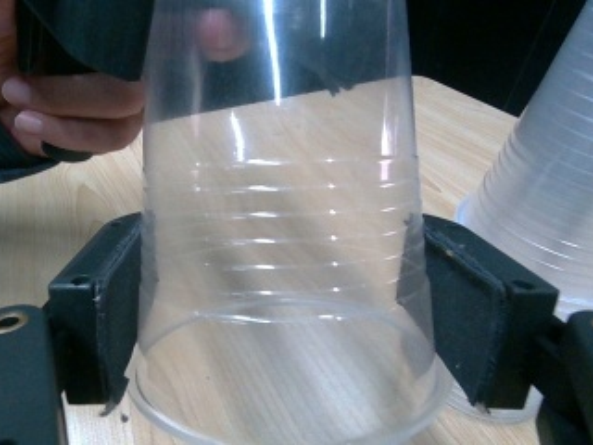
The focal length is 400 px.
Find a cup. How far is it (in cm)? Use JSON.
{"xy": [286, 356], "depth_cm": 7.5}
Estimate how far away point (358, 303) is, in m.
0.077
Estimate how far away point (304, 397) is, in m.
0.075
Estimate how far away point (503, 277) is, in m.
0.075
